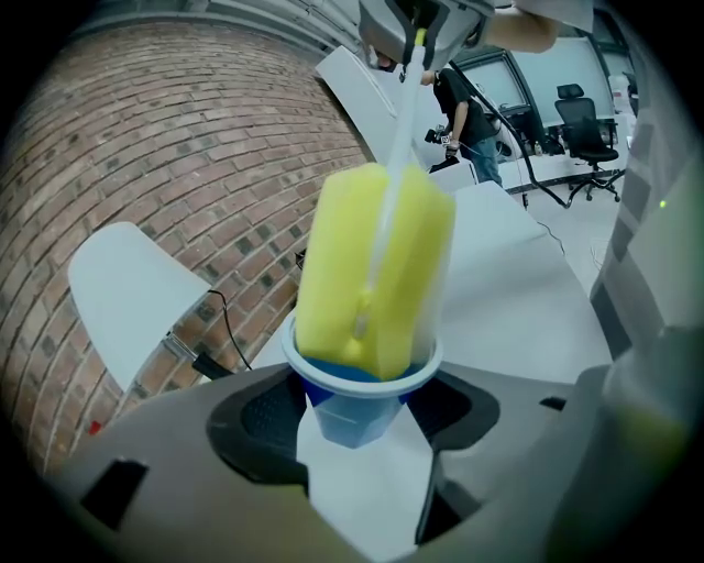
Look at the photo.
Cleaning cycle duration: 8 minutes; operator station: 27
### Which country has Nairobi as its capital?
Kenya

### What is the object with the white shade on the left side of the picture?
It is a lamp.

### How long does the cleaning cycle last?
The cleaning cycle lasts 8 minutes.

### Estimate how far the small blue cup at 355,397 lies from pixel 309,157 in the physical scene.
86.3 cm.

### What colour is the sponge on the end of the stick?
The sponge is yellow.

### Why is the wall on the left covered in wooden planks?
It isn't; the wall is brick.

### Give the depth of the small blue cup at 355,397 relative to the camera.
4.5 cm.

